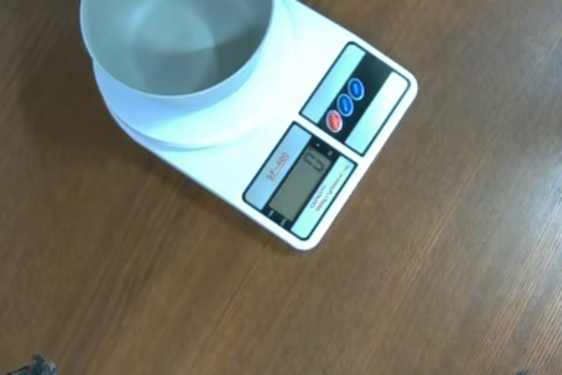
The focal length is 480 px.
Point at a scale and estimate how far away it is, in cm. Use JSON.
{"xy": [280, 147], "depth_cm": 33.6}
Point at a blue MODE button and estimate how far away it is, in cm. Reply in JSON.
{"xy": [354, 87], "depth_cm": 34.3}
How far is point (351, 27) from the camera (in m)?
0.37
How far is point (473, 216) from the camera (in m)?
0.34
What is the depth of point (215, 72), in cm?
32.5
